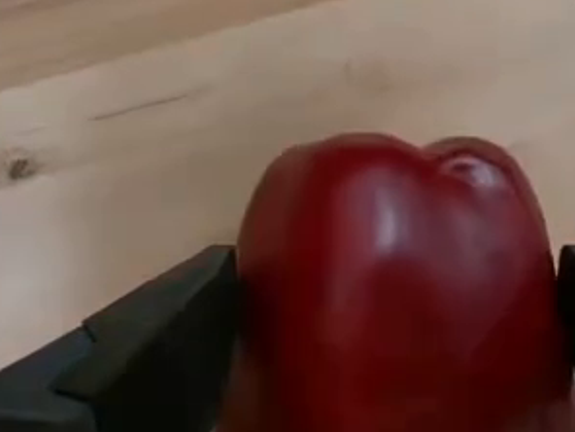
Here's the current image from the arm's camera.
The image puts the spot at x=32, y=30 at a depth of 5.3 inches.
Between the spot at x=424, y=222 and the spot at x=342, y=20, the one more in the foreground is the spot at x=424, y=222.
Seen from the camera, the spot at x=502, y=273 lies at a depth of 3.7 inches.
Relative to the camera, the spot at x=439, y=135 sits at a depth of 5.6 inches.
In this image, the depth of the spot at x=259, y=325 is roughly 3.9 inches.
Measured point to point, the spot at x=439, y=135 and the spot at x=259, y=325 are 2.7 inches apart.
